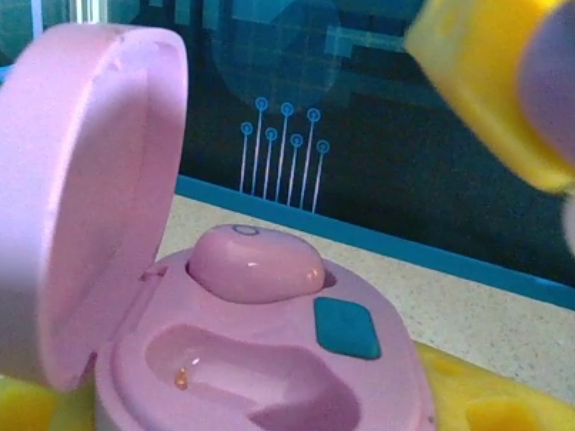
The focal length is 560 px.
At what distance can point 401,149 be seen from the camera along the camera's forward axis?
2.238 ft

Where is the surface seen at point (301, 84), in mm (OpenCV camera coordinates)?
(18, -165, 695)

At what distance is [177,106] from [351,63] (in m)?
0.601

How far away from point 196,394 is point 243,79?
688 mm

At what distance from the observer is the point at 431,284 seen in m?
0.629

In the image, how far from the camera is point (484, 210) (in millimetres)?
674

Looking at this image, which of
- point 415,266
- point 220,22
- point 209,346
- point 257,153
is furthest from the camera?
point 257,153

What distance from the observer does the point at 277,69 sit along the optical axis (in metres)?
0.699

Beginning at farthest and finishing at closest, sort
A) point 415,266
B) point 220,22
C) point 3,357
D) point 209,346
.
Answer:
point 220,22
point 415,266
point 209,346
point 3,357

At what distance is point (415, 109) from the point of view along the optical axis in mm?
655

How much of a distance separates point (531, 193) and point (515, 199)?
1.8 cm

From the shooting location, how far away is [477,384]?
0.239 ft

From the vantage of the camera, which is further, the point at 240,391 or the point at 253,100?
the point at 253,100

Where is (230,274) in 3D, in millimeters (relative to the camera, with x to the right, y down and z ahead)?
(-8, 8, 80)

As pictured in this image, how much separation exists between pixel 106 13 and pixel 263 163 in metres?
0.309

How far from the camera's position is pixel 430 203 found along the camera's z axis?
69.7cm

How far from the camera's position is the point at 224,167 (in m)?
0.793

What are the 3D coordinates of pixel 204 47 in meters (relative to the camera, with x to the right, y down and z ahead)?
(-0.111, -0.224, 0.724)

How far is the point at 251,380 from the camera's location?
0.225 feet

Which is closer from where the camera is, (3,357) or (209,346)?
(3,357)

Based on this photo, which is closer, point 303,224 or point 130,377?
point 130,377

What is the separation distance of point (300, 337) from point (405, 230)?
2.198ft
